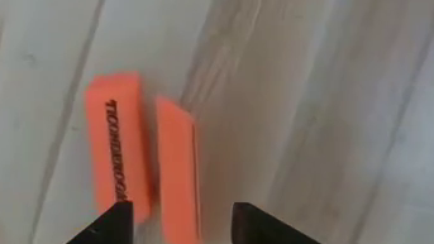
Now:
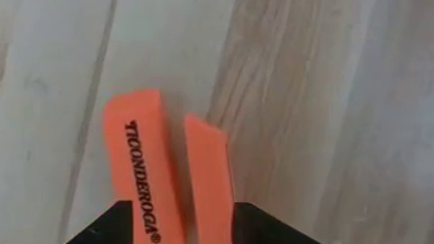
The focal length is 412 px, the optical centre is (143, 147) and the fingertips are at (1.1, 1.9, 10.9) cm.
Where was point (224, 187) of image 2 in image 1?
[188, 165]
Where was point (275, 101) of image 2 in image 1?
[239, 92]
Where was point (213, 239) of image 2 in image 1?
[174, 211]
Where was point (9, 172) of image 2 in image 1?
out of view
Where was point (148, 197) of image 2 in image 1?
[121, 168]
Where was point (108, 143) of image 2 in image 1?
[88, 118]
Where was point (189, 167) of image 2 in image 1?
[159, 145]
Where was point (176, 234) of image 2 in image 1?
[143, 203]
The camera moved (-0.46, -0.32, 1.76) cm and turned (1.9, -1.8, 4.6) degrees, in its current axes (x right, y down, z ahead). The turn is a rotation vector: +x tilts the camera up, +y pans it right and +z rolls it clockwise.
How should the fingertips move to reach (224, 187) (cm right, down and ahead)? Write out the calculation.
Same point in image 1: (188, 165)
Lens distortion: small
Corrected for the turn = (188, 165) rotated by (-1.9, 1.8, -4.6) degrees = (203, 175)
Parallax in x = 203 - 224 = -21 px
Pixels from centre = 203 - 143 = 60 px
Depth = (focal length * move right - pixels from centre * move ahead) / parallax = (412 * (-0.46) - 60 * 1.76) / (-21) = (-189.52 - 105.6) / (-21) = -295.12 / (-21) = 14.1 cm
Right of the camera = (x - centre x) * depth / focal length = (224 - 143) * 14.1 / 412 = 2.8 cm
Down from the camera = (y - centre y) * depth / focal length = (187 - 147) * 14.1 / 412 = 1.4 cm
Offset = (right, down, depth) - fingertips = (2.8, 1.4, 14.1) - (1.1, 1.9, 10.9) = (1.7, -0.5, 3.2) cm
Between the fingers? no
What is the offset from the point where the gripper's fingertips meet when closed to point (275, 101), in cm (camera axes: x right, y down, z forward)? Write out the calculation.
Same point in image 1: (239, 92)
Lens distortion: small
Corrected for the turn = (239, 92) rotated by (-1.9, 1.8, -4.6) degrees = (248, 97)
Parallax in x = 248 - 275 = -27 px
Pixels from centre = 248 - 143 = 105 px
Depth = (focal length * move right - pixels from centre * move ahead) / parallax = (412 * (-0.46) - 105 * 1.76) / (-27) = (-189.52 - 184.8) / (-27) = -374.32 / (-27) = 13.9 cm
Right of the camera = (x - centre x) * depth / focal length = (275 - 143) * 13.9 / 412 = 4.5 cm
Down from the camera = (y - centre y) * depth / focal length = (101 - 147) * 13.9 / 412 = -1.6 cm
Offset = (right, down, depth) - fingertips = (4.5, -1.6, 13.9) - (1.1, 1.9, 10.9) = (3.4, -3.5, 3.0) cm
Between the fingers? no
